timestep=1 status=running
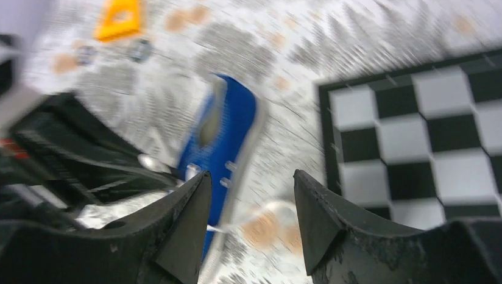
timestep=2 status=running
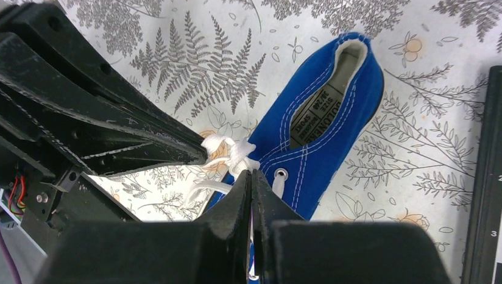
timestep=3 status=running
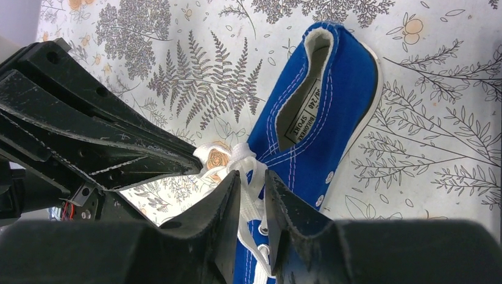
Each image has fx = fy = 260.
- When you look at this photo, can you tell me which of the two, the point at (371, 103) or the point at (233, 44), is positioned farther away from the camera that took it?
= point at (233, 44)
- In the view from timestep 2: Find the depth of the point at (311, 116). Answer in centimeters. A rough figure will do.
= 21
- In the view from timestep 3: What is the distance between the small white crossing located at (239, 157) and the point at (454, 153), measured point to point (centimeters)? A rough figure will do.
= 13
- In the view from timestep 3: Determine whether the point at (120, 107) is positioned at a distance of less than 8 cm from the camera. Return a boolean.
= False
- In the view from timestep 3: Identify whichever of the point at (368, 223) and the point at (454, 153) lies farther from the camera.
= point at (454, 153)
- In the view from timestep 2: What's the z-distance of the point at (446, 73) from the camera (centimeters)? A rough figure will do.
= 19
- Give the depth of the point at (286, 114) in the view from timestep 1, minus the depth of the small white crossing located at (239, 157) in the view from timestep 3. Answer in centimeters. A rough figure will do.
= 14
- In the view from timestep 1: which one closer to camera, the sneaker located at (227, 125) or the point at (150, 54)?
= sneaker located at (227, 125)
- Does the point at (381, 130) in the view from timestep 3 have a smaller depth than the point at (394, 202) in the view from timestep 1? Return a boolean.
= True
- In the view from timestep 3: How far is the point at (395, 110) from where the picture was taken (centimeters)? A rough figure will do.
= 18
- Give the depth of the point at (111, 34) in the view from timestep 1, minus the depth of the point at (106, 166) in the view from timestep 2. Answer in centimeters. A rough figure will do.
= 25
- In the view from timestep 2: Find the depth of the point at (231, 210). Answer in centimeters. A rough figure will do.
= 9
